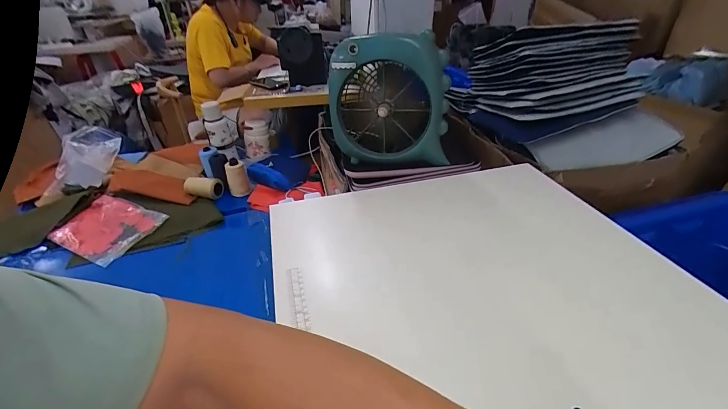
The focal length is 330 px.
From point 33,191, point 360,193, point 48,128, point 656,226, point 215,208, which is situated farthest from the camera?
point 48,128

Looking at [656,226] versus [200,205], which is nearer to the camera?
[656,226]

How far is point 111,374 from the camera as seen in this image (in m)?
0.198

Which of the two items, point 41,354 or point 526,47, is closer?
point 41,354

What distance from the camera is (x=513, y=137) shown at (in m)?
0.913

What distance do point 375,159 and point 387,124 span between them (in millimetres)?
81

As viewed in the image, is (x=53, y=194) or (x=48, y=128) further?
(x=48, y=128)

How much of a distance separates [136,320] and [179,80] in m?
2.092

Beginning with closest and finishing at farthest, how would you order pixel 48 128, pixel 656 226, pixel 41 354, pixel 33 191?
pixel 41 354 → pixel 656 226 → pixel 33 191 → pixel 48 128

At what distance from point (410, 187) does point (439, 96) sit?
0.193 m

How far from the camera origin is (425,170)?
69.1 centimetres

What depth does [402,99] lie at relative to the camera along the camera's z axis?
805 mm

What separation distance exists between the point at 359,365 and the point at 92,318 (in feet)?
0.571

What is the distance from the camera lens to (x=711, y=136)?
193.8 centimetres

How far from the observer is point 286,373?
229 millimetres

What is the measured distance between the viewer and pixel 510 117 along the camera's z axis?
2.818ft

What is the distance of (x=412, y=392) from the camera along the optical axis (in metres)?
0.238

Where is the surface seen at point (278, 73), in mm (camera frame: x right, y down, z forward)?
(-372, -575, 1458)

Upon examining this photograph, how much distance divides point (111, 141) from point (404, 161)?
4.043 ft

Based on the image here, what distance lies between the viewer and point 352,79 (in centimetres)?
71.0

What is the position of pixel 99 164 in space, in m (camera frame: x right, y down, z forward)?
(-0.929, -0.141, 1.173)

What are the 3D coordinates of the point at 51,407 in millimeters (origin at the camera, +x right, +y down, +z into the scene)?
(-171, 111, 184)

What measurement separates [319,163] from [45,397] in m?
0.901
